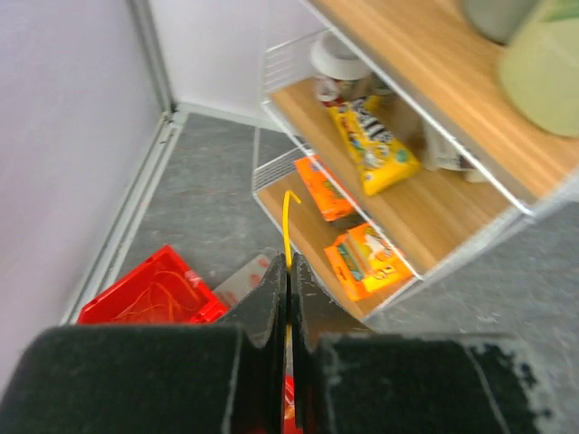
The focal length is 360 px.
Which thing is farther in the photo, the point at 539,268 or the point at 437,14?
the point at 539,268

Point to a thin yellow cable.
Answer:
(285, 227)

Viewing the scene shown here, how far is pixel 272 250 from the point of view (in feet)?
2.01

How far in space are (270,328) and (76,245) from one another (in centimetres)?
61.2

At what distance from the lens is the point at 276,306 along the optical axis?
9.2 centimetres

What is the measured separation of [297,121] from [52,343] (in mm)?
430

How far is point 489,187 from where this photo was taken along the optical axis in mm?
421

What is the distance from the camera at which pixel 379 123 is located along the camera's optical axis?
0.40 m

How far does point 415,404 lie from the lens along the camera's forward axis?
2.9 cm

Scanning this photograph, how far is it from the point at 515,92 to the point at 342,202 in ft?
1.04

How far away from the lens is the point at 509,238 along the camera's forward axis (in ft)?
2.27

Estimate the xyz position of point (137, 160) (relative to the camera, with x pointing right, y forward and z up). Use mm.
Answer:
(-316, 709, 115)

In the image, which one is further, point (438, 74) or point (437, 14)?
point (437, 14)

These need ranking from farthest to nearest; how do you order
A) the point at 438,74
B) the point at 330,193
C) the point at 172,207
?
the point at 172,207 → the point at 330,193 → the point at 438,74

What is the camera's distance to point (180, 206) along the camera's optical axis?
25.32 inches

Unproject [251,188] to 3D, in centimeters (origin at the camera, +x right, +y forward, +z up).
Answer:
(-8.2, 67.6, 5.6)

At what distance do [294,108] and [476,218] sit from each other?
0.834 feet

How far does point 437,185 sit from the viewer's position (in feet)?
1.36
